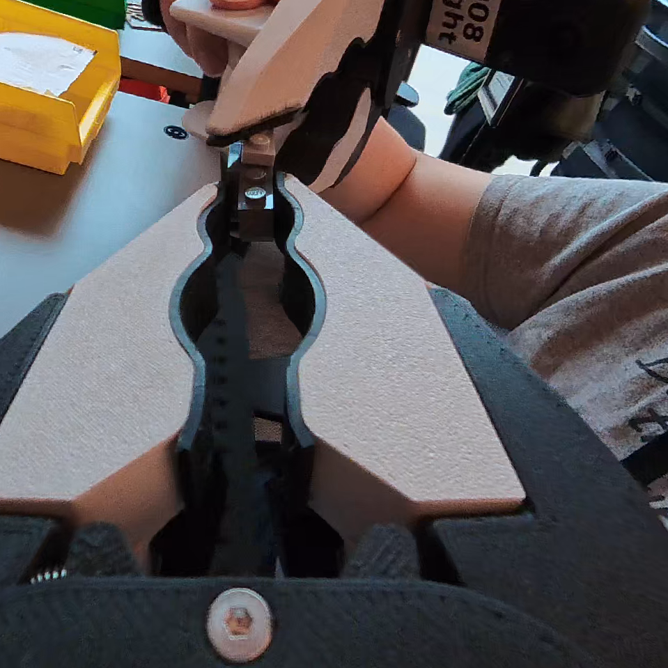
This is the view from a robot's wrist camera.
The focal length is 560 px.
Which is further off, the spot at pixel (317, 620) or the spot at pixel (588, 117)? Tell me briefly.
The spot at pixel (588, 117) is the more distant one.
Please report the distance between the lens and the spot at pixel (25, 125). Tell me briefly.
0.521 meters.
Tell me which of the spot at pixel (480, 210) and the spot at pixel (165, 382) is more distant from the lens. Tell me briefly.
The spot at pixel (480, 210) lies farther out.
Estimate depth: the spot at pixel (491, 436). Tell me briefly.
Looks like 0.078 meters.
Checking: how far is the spot at pixel (432, 659) from my camera right now? Tell me briefly.
Maybe 0.055 meters.
What is the Euclidean distance between the spot at pixel (317, 620) and the spot at pixel (480, 210)? Tell me briefly.
They're about 0.443 meters apart.
Can you measure the spot at pixel (25, 125) to the spot at pixel (165, 382)? Tell me briefly.
Estimated: 0.579 meters.
